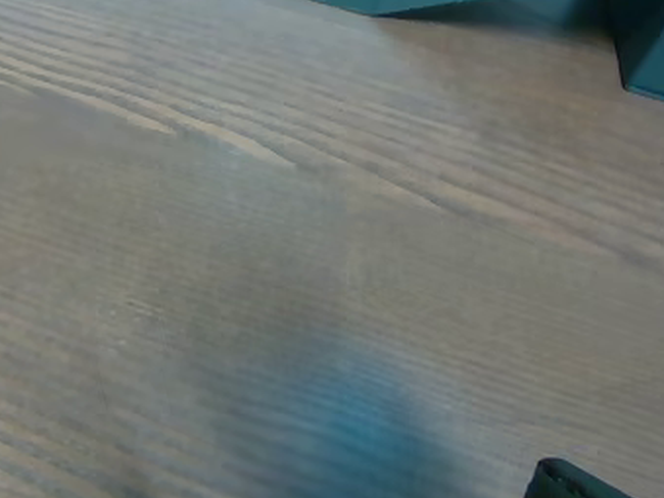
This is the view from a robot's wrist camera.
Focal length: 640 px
What's the depth of point (x=390, y=353) in this frame? In centimetres, please. Roughly is fine. Reply in plain English. Point (x=390, y=353) lies at roughly 26 cm from the camera.
Give the depth of point (x=496, y=114) relative to the camera. In centimetres, please. Roughly is fine. Reply in plain English. Looking through the camera, point (x=496, y=114) is about 38 cm away.
Tell me which of point (x=478, y=206) and point (x=8, y=463) is more distant from the lens. Reply in plain English. Seen from the camera, of point (x=478, y=206) and point (x=8, y=463) the further one is point (x=478, y=206).
